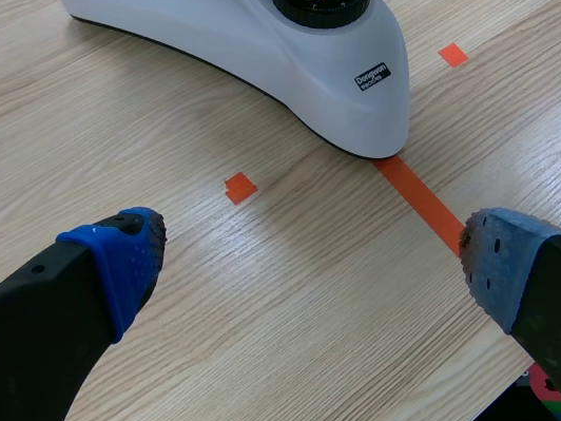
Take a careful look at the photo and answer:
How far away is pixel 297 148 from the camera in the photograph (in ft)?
1.010

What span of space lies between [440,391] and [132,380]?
0.184m

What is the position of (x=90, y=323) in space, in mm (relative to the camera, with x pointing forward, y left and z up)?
(87, 41, -24)

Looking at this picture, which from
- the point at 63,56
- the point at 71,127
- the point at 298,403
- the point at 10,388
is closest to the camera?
the point at 10,388

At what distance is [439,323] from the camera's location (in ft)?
0.850

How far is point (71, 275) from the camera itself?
81 mm

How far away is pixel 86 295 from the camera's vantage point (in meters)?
0.086

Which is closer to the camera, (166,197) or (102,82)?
(166,197)

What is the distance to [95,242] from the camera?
0.088m

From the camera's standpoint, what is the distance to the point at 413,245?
280mm

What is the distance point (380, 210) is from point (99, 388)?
0.694 ft

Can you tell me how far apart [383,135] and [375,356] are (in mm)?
143

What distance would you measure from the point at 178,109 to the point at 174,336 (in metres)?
0.169

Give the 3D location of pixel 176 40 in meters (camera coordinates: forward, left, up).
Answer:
(0.311, 0.077, 0.126)

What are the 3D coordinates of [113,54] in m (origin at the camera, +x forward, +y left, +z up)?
(0.340, 0.135, 0.127)

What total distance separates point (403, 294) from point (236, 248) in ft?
0.371

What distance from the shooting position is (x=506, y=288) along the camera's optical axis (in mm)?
95

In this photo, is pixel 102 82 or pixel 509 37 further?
pixel 509 37

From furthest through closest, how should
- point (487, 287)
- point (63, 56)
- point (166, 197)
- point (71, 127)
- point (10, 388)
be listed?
point (63, 56), point (71, 127), point (166, 197), point (487, 287), point (10, 388)

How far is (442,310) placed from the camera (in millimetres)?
263

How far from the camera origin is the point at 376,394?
0.792ft

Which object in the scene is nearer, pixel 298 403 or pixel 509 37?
pixel 298 403

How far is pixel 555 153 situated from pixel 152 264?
322 mm
